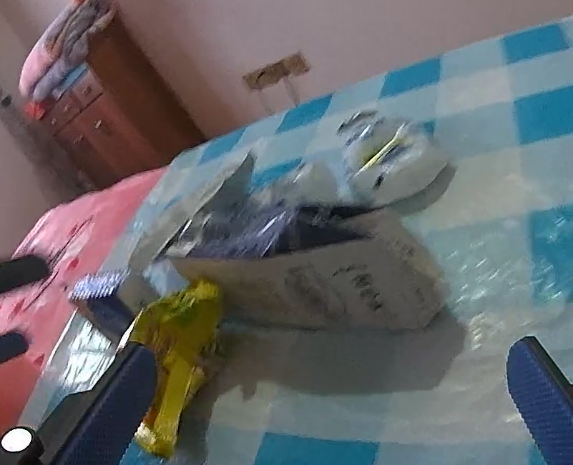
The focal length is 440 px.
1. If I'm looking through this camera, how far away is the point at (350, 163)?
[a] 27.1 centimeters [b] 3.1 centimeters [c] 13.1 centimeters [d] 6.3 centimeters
a
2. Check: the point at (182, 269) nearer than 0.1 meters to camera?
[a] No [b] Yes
a
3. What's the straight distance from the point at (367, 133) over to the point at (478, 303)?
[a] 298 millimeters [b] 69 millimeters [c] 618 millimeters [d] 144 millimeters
d
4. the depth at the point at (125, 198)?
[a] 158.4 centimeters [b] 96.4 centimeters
b
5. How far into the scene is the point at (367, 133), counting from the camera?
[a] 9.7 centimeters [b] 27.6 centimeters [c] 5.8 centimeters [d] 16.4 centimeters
b
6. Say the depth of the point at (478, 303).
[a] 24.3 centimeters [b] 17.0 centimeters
b
